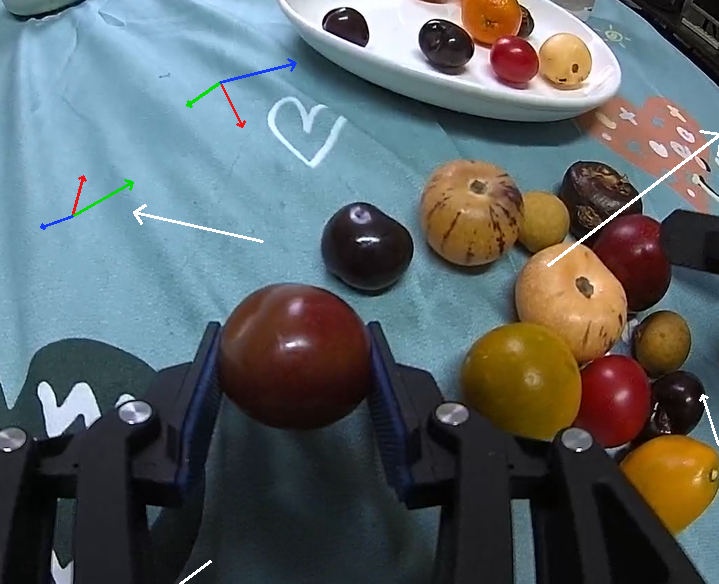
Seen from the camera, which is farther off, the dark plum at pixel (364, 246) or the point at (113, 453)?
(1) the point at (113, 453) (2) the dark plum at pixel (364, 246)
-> (2)
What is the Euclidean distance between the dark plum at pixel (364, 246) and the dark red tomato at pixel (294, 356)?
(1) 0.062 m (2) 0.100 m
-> (1)
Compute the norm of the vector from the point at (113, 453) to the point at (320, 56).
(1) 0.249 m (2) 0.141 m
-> (1)
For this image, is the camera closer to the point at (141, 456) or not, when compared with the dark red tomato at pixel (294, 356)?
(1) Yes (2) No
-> (1)
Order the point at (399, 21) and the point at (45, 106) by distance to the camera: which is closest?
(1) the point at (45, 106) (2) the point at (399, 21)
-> (1)
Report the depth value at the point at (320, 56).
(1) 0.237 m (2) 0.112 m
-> (1)
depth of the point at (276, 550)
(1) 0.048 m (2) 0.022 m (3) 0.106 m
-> (3)
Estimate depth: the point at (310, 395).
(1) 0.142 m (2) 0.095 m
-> (2)
